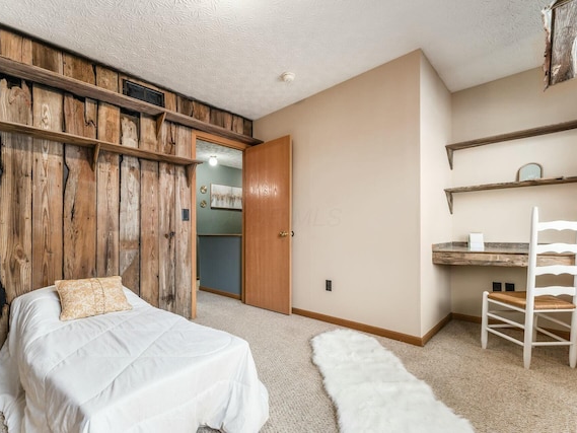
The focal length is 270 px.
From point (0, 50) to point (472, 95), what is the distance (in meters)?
4.36

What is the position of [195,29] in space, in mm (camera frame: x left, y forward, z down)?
(720, 2034, -1430)

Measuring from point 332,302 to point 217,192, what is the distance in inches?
153

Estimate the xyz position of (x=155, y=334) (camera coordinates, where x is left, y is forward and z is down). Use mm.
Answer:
(742, 1464, 655)

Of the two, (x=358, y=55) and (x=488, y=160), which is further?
(x=488, y=160)

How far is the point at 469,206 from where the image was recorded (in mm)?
3093

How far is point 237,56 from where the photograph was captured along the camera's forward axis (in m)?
2.39

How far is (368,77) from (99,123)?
258 centimetres

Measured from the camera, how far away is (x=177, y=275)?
9.60 feet

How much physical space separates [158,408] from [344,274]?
2.11 meters

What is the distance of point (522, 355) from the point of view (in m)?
2.25

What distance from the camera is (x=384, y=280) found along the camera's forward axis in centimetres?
258

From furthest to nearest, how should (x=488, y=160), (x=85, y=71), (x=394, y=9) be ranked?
1. (x=488, y=160)
2. (x=85, y=71)
3. (x=394, y=9)

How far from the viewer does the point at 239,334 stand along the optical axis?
2615 millimetres

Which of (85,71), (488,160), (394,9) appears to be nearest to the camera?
(394,9)

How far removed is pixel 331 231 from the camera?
2.97 metres

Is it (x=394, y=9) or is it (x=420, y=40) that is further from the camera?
(x=420, y=40)

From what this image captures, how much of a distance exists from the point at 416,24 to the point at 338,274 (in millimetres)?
2271

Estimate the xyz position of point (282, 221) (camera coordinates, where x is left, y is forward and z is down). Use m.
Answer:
(0.08, 3.26, 0.06)

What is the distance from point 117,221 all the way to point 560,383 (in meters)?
3.61

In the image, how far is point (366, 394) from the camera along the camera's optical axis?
1.65 m

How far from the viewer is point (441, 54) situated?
2514 mm

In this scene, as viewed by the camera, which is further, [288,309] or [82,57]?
[288,309]
